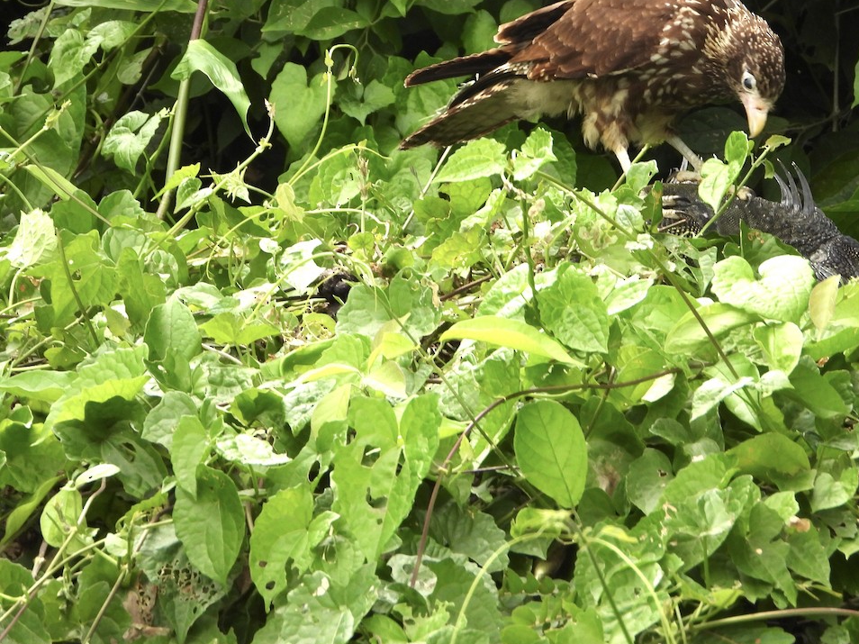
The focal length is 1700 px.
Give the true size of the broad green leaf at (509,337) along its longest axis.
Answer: 0.12 m.
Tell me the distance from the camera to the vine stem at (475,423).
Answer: 1.55 m.
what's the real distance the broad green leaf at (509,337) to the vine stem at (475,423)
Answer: 0.08 m.
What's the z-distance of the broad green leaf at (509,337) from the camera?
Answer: 1.55 m.
